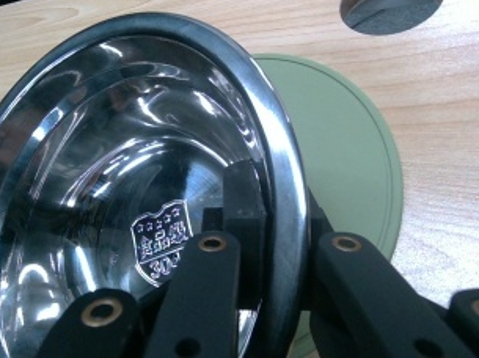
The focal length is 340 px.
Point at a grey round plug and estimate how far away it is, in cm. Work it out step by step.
Position in the image: (390, 5)
Edges: (340, 8), (437, 8)
Size in the image = 437 - 340 = 97 px
Physical size ≈ 4.9 cm
Distance = focal length × physical size / size in the image = 340 × 4.9 / 97 = 17.2 cm
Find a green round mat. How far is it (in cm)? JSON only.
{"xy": [343, 160], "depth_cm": 14.7}
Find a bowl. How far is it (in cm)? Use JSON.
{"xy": [109, 209], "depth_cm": 18.0}
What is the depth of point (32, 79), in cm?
16.1
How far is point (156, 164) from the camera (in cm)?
17.7
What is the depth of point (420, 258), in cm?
12.4
